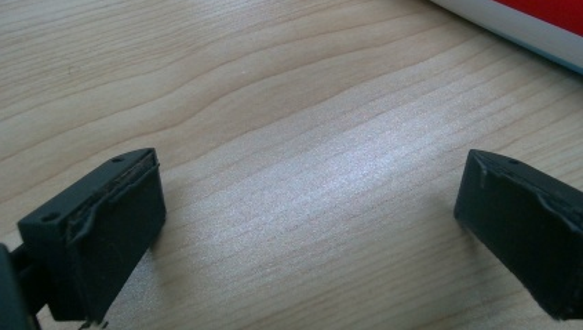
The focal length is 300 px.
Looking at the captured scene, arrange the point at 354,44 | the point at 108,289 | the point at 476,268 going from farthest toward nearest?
the point at 354,44
the point at 476,268
the point at 108,289

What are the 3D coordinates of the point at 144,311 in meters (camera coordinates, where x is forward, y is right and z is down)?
(0.088, -0.044, 0.043)

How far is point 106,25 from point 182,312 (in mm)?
122

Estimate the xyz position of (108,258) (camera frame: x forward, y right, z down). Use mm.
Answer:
(64, -39, 20)

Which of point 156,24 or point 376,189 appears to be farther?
point 156,24

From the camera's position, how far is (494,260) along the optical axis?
95 millimetres

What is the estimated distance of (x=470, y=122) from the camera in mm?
114

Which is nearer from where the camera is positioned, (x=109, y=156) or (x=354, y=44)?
(x=109, y=156)

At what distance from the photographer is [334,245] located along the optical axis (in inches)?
3.79

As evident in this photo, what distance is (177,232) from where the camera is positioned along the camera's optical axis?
0.097m

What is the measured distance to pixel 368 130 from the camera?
0.112 meters

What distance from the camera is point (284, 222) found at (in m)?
0.099

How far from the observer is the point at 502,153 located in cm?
10.9

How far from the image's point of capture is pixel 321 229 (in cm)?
9.8

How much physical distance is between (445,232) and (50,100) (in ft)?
0.499

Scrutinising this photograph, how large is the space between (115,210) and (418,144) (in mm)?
98

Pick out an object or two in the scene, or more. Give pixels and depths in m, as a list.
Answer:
- tube (528, 15): 0.111 m

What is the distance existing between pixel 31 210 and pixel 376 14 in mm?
154
